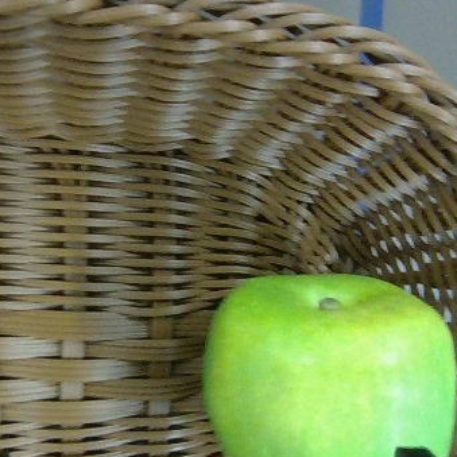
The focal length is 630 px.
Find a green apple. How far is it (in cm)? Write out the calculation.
Location: (330, 367)
Endpoints: (205, 398), (454, 398)
Size in pixels = 454 - 205 = 249 px
Real size ≈ 7.6 cm
Depth = focal length × real size / size in pixels = 630 × 7.6 / 249 = 19.2 cm
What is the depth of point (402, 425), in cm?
18.0
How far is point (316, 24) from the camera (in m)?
0.187
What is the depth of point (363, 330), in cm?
18.6
